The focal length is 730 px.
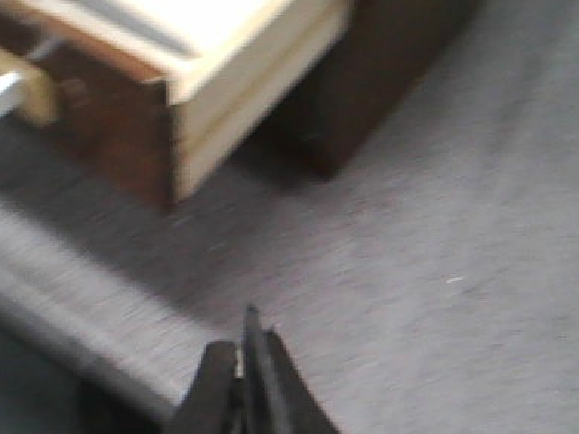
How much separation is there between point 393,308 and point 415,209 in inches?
3.15

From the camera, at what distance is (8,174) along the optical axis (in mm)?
456

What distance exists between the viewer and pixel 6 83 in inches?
11.71

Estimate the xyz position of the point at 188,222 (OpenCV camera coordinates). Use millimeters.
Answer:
(-62, 4, 446)

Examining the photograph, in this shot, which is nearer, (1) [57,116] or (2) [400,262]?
(1) [57,116]

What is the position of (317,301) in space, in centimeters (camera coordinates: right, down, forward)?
(1.6, 4.8, 41.9)

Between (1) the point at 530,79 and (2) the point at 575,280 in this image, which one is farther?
(1) the point at 530,79

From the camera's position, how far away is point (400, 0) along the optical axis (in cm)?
42.2

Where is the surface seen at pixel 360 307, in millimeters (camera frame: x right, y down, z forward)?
(40, 51, 420)

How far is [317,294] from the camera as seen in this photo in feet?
1.39

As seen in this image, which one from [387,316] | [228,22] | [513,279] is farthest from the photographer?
[513,279]

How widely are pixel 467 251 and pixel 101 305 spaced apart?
221mm

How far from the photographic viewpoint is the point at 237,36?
0.30 meters

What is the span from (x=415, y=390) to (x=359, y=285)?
0.07 meters

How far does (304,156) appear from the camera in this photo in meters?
0.47

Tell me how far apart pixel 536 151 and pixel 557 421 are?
20.3 centimetres

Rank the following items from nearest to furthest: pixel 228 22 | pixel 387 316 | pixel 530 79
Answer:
pixel 228 22, pixel 387 316, pixel 530 79

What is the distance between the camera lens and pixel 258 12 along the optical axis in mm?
314

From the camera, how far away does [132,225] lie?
440 mm

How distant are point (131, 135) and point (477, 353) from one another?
23.1 cm

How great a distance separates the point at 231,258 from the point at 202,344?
0.06 m

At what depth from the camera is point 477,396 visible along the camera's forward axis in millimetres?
393
